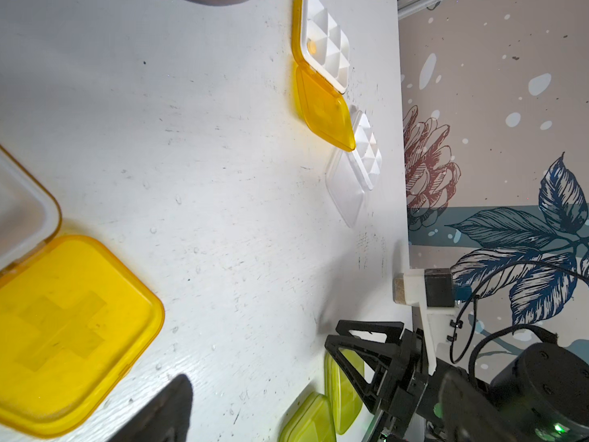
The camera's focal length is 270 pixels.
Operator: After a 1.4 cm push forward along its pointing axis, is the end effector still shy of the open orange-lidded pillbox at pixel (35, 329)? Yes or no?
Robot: Yes.
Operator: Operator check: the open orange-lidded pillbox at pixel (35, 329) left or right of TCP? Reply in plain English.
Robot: left
